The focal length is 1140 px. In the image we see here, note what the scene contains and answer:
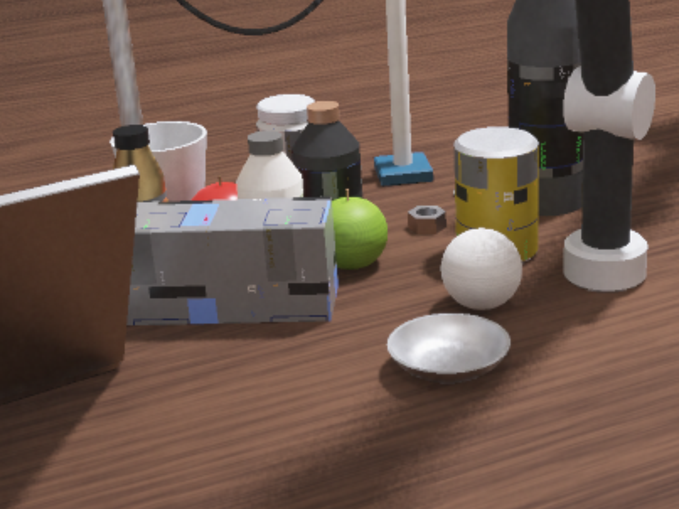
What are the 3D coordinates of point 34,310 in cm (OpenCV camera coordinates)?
(-20.7, 3.8, 78.3)

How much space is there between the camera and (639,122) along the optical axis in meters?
0.897

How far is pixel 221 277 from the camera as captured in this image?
92.9 cm

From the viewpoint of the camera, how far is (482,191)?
3.209 ft

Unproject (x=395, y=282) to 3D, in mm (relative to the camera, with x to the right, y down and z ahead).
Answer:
(49, 24, 997)

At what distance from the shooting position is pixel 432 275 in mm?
1004

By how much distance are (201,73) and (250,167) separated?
29.20 inches

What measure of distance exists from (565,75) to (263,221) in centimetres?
33.2

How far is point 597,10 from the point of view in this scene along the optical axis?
0.847 meters

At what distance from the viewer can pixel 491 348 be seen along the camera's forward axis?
0.861 meters

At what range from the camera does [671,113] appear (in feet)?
4.501

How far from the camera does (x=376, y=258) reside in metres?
1.015

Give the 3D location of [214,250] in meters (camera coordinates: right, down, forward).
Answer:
(-0.100, -0.003, 0.920)

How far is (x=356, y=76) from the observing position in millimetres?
1612
